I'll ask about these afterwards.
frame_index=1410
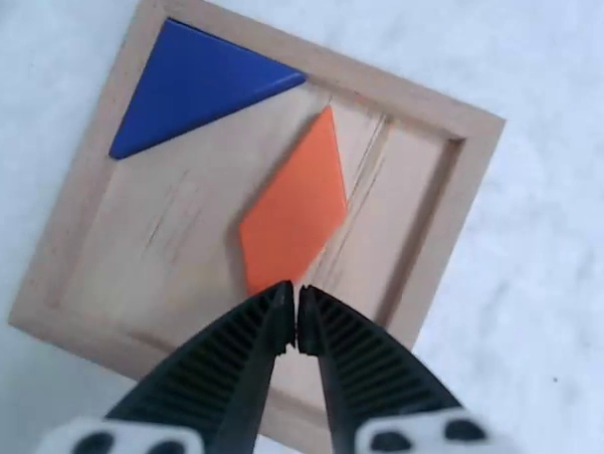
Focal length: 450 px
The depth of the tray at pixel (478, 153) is 0.135 metres.
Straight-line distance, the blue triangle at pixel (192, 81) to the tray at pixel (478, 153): 0.090 metres.
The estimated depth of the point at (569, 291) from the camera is 0.138 metres.
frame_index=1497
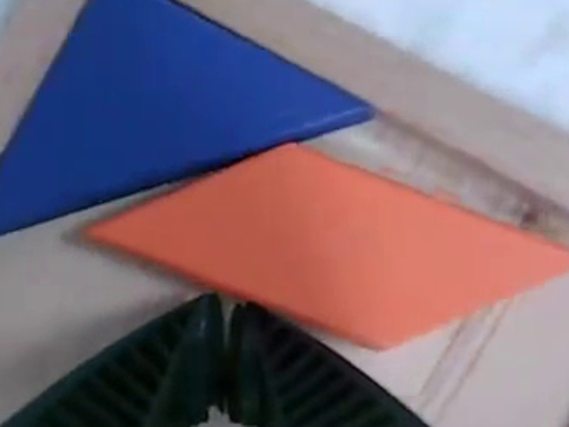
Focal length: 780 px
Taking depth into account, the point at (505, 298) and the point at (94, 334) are 0.064 metres apart.
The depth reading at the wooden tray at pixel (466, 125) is 0.120 metres.
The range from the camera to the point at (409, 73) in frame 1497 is 0.120 metres.
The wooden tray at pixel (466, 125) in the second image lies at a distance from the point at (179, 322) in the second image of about 0.053 metres.
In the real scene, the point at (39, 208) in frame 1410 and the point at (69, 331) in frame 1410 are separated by 0.041 metres, point to point.
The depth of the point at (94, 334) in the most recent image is 0.124 metres.
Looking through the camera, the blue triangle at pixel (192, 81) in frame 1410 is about 0.140 metres away.
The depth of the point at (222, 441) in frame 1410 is 0.079 metres.
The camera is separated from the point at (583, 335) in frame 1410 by 0.137 metres.
